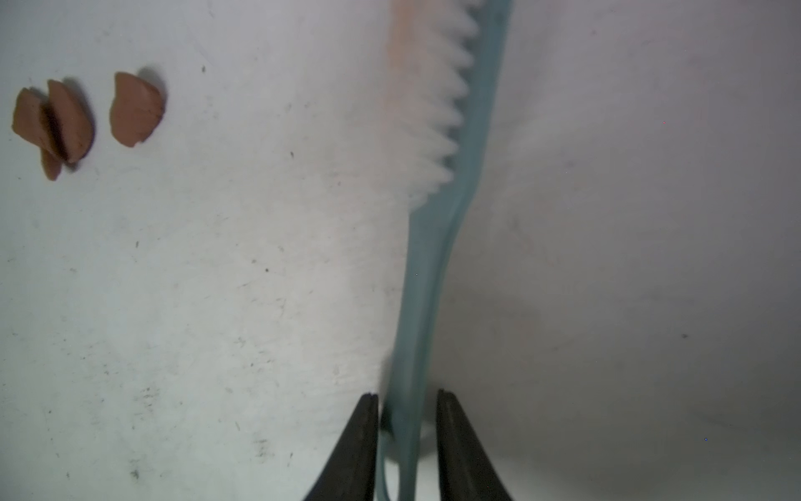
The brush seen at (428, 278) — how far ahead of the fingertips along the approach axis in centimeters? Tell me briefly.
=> 1.4cm forward.
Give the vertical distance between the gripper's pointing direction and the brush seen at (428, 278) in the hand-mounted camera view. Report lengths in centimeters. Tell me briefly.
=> It's 4.0cm up.
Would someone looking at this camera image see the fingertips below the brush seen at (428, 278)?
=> Yes.
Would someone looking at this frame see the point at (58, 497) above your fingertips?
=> No.
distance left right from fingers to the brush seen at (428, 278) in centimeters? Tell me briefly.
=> It comes to 0.8cm to the right.
